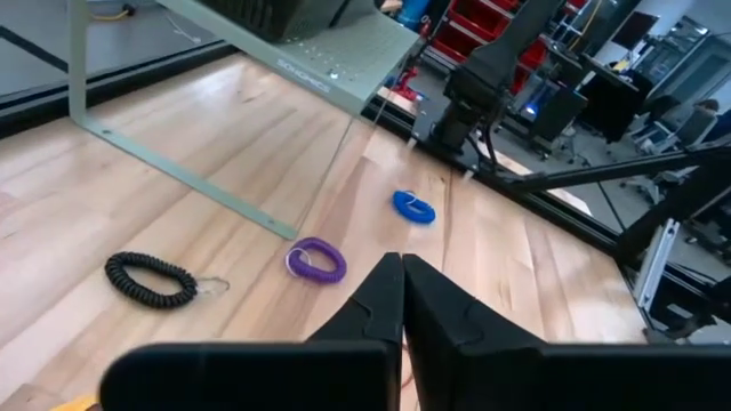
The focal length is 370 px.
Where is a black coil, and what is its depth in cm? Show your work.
Location: (161, 301)
Endpoints: (105, 263), (193, 298)
Size in pixels = sqrt((193 - 105)**2 + (298 - 263)**2) = 95 px
Real size ~ 6.1 cm
Distance = focal length * real size / size in pixels = 370 * 6.1 / 95 = 23.8 cm
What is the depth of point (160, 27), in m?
2.249
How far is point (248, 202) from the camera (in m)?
0.352
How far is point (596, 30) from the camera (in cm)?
341.4
